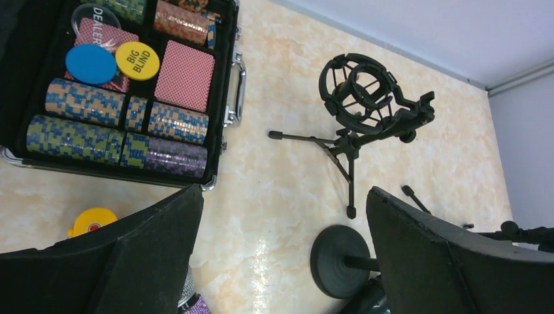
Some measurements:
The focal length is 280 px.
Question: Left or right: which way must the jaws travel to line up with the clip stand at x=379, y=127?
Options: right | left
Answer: right

